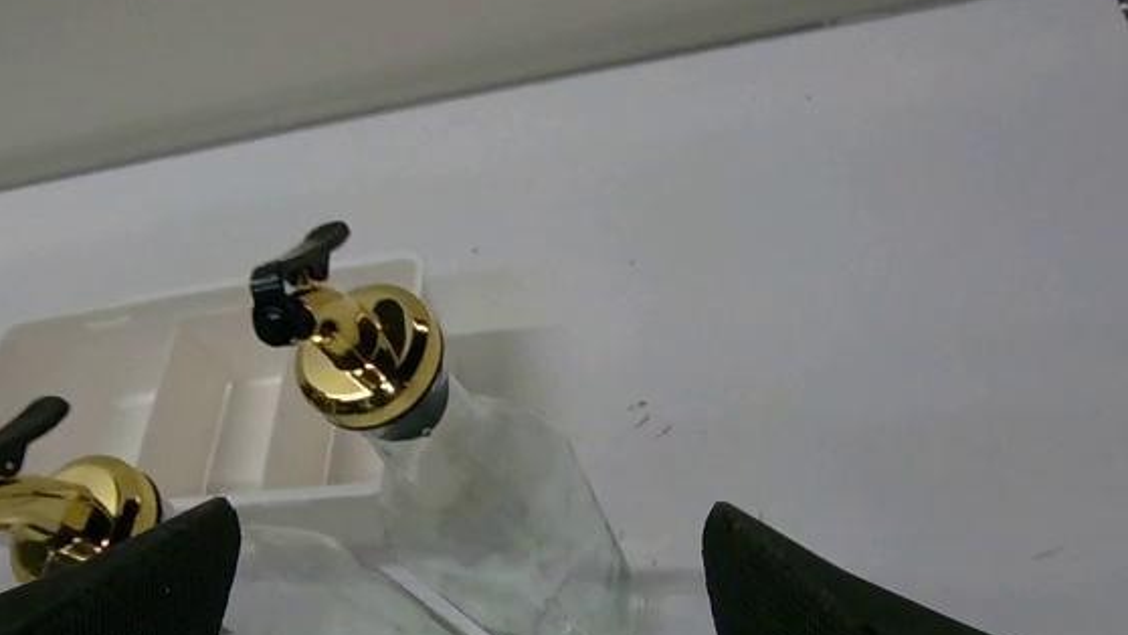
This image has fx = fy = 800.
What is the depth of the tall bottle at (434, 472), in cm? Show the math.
Physical size ≈ 5.0 cm
Edges: (384, 525), (504, 402)
Size in the image = sqrt((504 - 384)^2 + (525 - 402)^2) = 172 px
Distance = focal length * physical size / size in the image = 800 * 5.0 / 172 = 23.3 cm
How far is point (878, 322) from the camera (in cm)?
42.7
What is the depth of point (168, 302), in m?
0.470
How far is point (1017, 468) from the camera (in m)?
0.371
